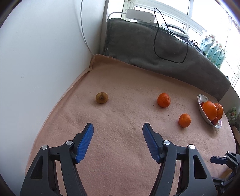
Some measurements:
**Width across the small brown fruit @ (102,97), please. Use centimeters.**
About 3.0 centimeters

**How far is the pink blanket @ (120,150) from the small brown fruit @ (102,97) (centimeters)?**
About 12.0 centimeters

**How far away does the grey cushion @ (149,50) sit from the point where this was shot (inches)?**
About 12.2 inches

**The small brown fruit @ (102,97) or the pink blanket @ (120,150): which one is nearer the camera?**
The pink blanket

